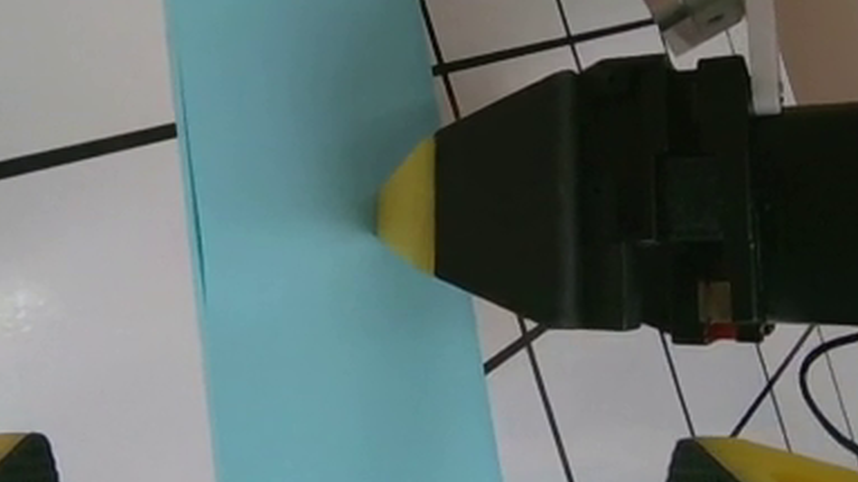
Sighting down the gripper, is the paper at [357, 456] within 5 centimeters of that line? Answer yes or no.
no

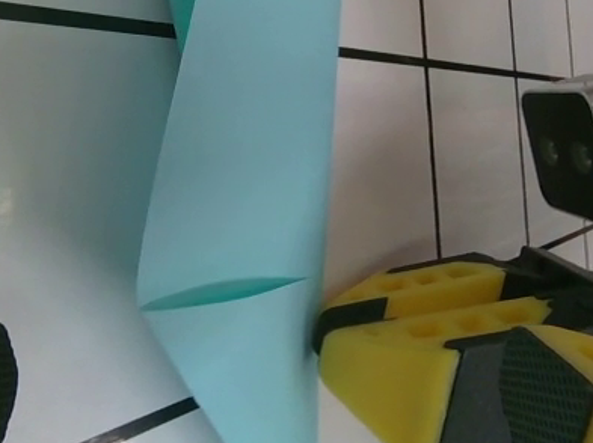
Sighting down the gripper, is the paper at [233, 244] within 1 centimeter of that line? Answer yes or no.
no

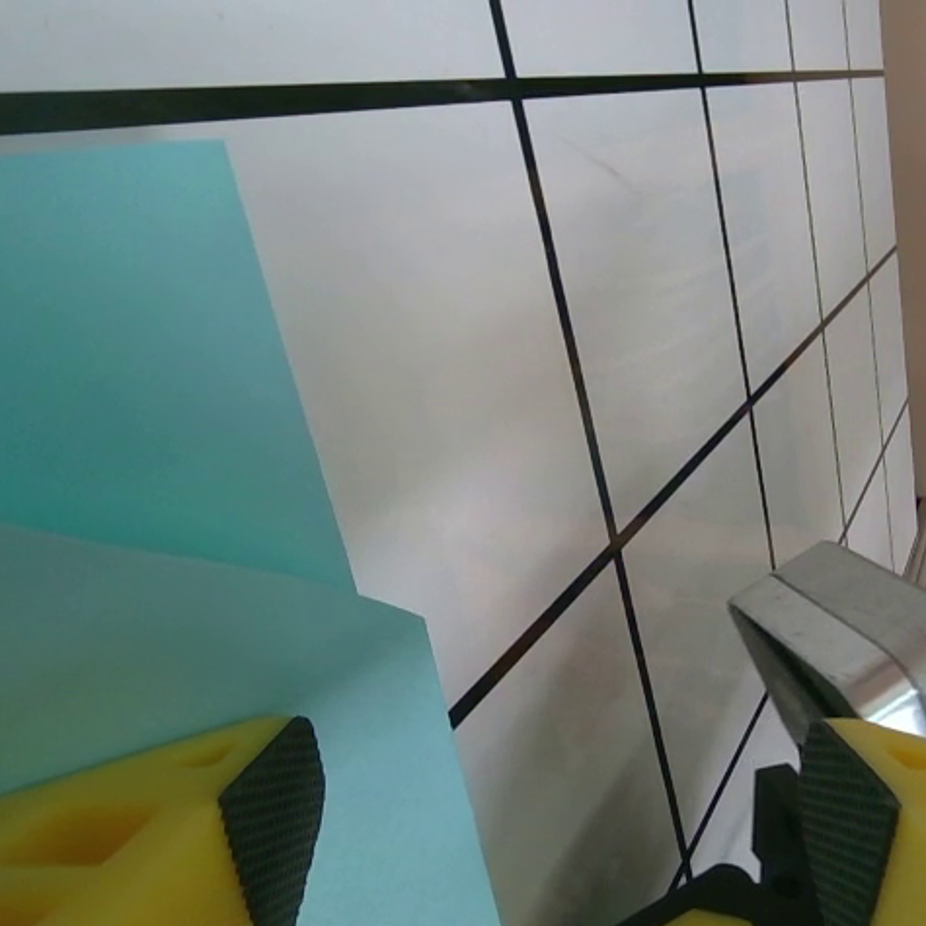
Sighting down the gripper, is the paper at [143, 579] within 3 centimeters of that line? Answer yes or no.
no

